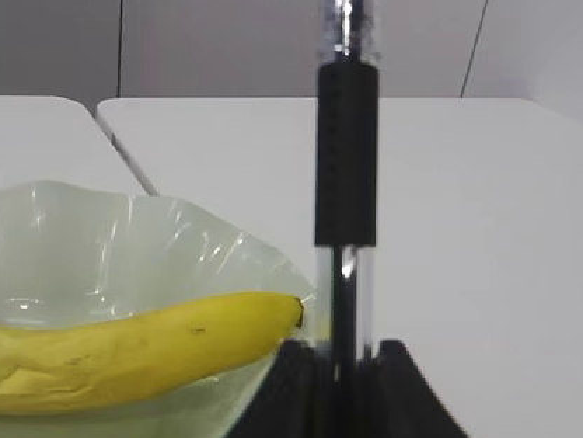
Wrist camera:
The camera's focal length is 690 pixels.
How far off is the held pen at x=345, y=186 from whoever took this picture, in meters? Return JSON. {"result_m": 0.107}
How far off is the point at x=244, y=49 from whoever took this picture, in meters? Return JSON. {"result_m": 1.364}
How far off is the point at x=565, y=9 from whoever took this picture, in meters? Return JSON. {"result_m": 0.925}
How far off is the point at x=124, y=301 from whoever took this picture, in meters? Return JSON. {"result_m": 0.378}
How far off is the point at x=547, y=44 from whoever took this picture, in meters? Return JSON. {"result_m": 0.958}
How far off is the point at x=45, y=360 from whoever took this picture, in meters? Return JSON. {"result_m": 0.287}
